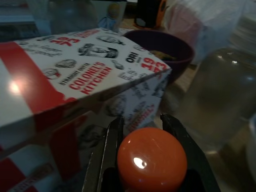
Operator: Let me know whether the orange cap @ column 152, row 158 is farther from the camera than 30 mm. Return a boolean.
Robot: True
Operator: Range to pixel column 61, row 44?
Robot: 150 mm.
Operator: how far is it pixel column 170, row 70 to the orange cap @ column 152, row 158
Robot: 116 mm.
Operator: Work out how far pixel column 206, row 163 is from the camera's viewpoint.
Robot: 65 mm.
